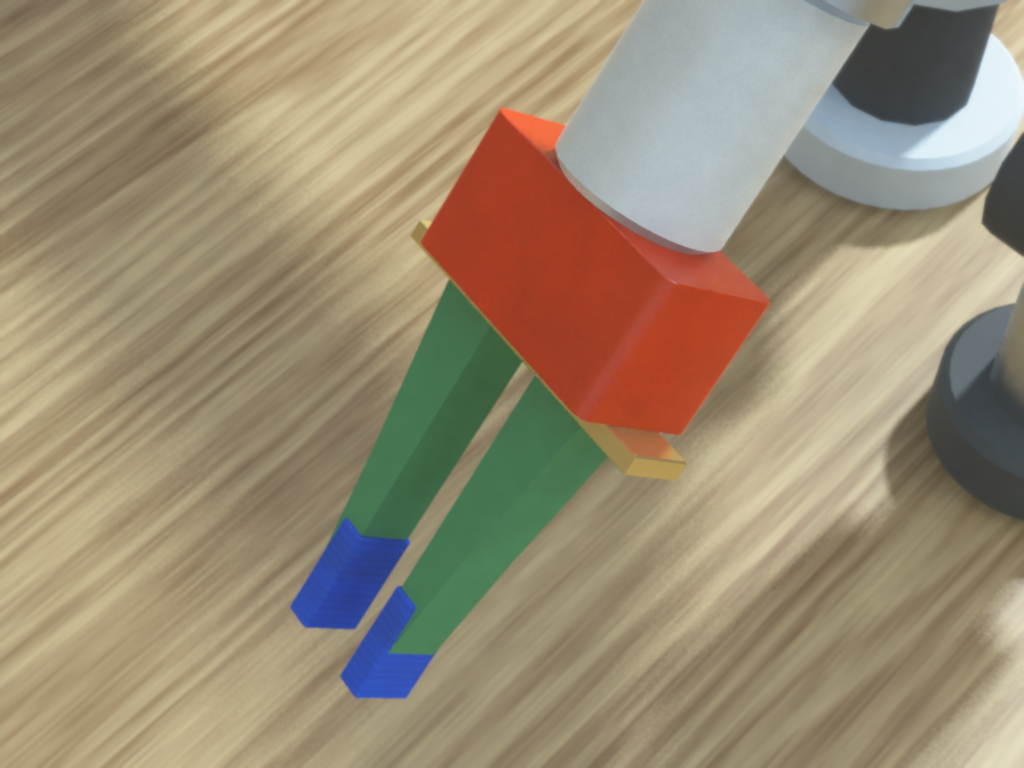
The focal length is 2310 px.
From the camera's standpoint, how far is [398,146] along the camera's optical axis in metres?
1.106

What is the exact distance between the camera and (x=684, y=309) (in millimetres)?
544

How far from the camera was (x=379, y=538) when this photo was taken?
0.617 meters

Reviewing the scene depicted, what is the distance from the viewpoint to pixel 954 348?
39.55 inches

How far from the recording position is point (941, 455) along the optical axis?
1.002m

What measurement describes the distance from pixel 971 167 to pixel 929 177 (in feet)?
0.071

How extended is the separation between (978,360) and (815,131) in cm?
15.0

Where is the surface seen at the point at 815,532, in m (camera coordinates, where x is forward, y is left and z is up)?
(0.982, -0.129, -0.063)

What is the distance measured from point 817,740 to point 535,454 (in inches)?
15.16

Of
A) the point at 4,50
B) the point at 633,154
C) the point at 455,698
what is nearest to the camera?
the point at 633,154

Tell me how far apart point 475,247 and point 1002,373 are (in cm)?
45.6

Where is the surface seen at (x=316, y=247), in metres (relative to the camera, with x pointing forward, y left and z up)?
(1.062, 0.090, 0.063)

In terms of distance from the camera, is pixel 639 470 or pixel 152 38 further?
pixel 152 38

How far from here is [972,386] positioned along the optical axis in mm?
992

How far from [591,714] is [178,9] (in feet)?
1.453

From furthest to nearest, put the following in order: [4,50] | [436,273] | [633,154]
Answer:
[4,50] > [436,273] > [633,154]

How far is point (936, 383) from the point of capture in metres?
1.002

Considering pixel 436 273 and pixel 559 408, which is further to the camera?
pixel 436 273

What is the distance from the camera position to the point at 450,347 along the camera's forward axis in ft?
1.959

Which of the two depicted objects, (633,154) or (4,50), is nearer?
(633,154)

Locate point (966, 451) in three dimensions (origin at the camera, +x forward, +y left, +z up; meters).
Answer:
(0.982, -0.193, -0.029)

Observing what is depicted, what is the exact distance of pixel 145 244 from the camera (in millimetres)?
1056

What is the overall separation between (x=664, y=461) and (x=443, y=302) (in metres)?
0.080
